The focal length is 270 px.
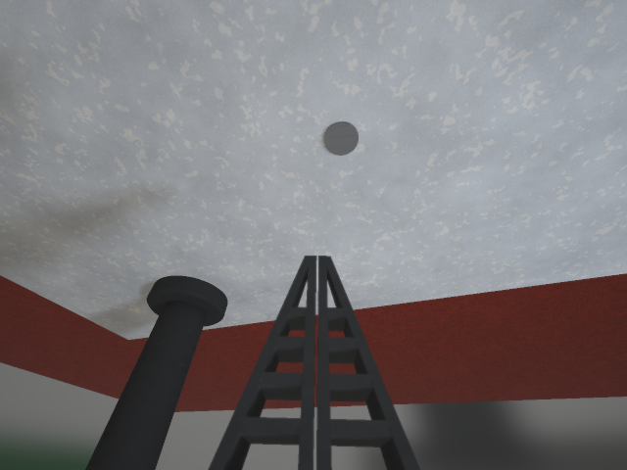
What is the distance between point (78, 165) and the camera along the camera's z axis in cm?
20.1

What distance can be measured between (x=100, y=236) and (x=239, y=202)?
0.15 metres

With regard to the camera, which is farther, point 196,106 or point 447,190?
point 447,190

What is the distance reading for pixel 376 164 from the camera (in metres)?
0.19

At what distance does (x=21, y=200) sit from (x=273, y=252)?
8.70 inches

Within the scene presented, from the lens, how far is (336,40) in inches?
5.48

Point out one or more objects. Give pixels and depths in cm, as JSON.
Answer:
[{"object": "coin", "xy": [341, 138], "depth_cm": 17.5}]

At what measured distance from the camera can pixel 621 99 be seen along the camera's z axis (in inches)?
6.04

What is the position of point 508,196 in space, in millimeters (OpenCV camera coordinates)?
(151, -30, 205)

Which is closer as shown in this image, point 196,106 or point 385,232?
point 196,106

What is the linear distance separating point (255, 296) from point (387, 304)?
0.16m

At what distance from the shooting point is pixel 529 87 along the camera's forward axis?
151mm

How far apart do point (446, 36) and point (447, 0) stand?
0.01 m

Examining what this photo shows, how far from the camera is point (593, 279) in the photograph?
1.49 m

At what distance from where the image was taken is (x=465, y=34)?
135 mm

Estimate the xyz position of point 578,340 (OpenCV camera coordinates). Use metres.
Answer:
(2.035, 0.809, 2.035)

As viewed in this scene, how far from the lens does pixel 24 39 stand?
145mm

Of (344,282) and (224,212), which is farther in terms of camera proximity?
(344,282)
